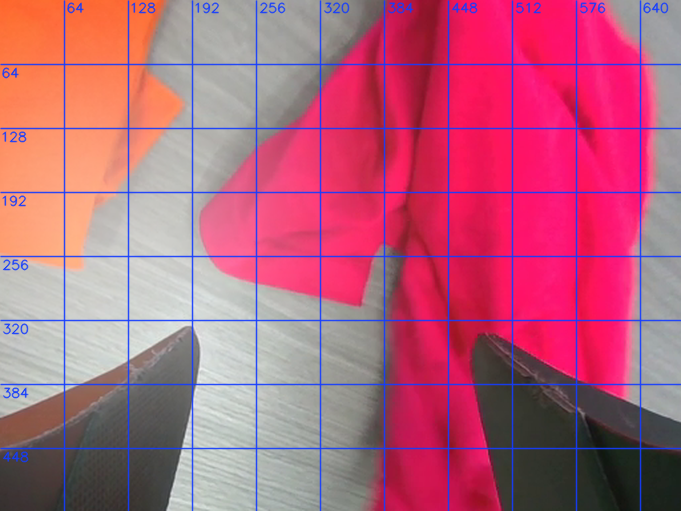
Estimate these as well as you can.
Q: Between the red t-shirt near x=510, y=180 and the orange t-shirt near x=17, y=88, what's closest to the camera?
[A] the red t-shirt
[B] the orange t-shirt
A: B
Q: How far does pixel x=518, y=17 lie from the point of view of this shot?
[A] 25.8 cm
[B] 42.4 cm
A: A
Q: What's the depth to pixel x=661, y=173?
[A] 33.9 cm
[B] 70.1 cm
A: A
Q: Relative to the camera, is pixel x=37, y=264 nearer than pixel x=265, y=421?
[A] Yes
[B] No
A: A
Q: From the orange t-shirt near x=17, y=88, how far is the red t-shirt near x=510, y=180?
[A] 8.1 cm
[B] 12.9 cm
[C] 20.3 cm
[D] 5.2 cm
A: C
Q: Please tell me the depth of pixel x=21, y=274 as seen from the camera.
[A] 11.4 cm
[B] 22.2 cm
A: B
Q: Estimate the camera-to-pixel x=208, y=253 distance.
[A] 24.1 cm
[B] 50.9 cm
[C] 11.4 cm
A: A
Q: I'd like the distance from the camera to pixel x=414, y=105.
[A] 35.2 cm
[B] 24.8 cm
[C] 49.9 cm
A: B
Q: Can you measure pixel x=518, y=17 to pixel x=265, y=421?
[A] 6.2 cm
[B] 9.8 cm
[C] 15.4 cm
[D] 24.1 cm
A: D
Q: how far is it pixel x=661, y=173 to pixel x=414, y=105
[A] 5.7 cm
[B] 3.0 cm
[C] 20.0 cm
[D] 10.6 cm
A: C
